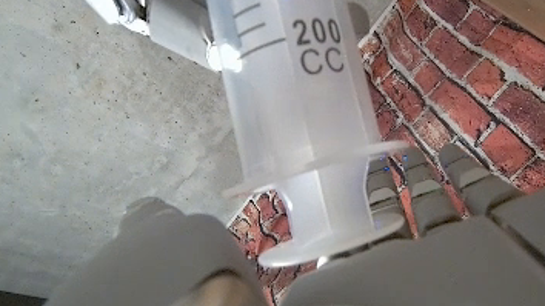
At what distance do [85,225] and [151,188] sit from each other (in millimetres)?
237

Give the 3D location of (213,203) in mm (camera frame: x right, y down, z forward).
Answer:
(-180, 152, 1172)

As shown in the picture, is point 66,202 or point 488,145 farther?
point 66,202

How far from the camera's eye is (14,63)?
843 millimetres

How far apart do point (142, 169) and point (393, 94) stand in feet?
2.39

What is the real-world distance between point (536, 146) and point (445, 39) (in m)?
0.35

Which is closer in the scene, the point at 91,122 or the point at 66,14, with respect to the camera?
the point at 66,14

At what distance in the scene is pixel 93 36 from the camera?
0.82 metres

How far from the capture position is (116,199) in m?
1.11

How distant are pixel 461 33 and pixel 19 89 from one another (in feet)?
3.29

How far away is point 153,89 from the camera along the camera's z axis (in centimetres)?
91.0

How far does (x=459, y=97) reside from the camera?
2.129 feet

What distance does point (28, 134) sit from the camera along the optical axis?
0.95m

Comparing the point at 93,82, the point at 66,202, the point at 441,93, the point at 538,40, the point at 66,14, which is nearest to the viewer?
the point at 538,40

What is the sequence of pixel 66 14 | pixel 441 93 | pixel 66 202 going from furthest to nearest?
pixel 66 202, pixel 66 14, pixel 441 93

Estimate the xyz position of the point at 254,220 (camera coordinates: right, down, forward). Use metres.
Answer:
(-0.044, 0.193, 1.087)

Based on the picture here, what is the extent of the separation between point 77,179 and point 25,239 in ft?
0.93

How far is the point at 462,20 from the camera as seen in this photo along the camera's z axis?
727mm

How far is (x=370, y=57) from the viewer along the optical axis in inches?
31.66

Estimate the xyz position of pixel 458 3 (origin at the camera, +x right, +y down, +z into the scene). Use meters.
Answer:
(0.446, -0.330, 0.754)

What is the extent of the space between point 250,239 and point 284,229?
158mm

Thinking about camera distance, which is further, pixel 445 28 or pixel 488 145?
pixel 445 28

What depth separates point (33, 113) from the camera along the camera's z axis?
91.8cm
